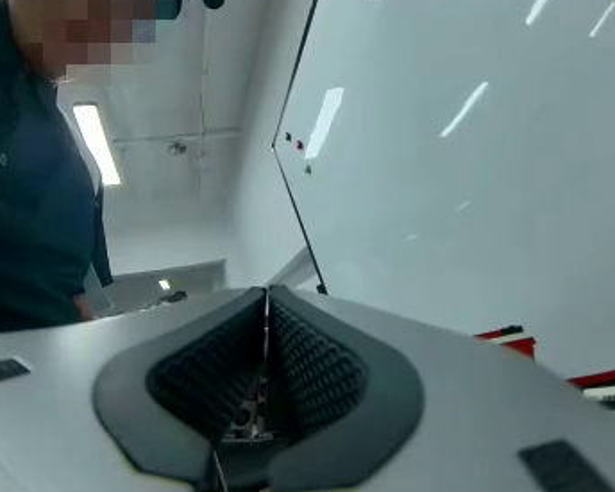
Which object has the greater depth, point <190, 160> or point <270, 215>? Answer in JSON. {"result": "point <190, 160>"}
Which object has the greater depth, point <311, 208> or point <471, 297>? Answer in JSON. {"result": "point <311, 208>"}
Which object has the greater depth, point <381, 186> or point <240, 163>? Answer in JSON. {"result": "point <240, 163>"}
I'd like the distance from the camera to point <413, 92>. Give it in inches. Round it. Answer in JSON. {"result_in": 15}
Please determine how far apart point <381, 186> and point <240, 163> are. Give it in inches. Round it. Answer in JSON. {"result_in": 108}
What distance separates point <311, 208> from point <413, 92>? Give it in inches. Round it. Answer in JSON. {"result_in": 20}
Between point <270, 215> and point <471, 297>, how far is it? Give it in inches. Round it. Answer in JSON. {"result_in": 82}
